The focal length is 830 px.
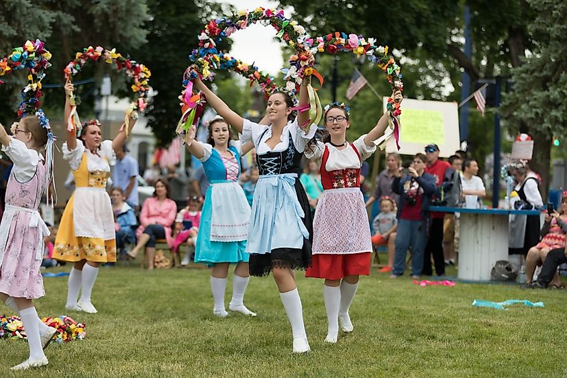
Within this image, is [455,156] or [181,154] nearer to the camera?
[455,156]

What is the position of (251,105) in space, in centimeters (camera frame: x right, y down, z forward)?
(-233, -603, 6003)

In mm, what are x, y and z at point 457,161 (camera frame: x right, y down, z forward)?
(2782, -439, 13211)

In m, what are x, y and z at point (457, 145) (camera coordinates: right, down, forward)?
(2.87, -0.72, 13.68)

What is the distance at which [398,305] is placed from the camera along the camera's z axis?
344 inches

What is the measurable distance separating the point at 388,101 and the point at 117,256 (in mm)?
8611

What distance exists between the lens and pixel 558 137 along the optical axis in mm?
12492

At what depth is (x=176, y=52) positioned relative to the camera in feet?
59.9

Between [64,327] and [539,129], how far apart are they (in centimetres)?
846

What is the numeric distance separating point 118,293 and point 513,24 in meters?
10.5

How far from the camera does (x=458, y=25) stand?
69.2ft

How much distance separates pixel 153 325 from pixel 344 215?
215cm

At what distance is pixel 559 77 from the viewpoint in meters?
12.4

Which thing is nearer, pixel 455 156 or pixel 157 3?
pixel 455 156

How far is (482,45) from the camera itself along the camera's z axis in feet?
65.4

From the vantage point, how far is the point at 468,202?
11.8 metres

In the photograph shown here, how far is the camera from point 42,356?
5.74 meters

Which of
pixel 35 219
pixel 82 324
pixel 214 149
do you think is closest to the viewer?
pixel 35 219

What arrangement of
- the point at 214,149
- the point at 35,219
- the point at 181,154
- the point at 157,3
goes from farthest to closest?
the point at 181,154 → the point at 157,3 → the point at 214,149 → the point at 35,219

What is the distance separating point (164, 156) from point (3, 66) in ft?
116

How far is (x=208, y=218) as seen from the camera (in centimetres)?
839

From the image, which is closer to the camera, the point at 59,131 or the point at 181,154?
the point at 59,131

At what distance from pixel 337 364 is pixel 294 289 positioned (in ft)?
2.70
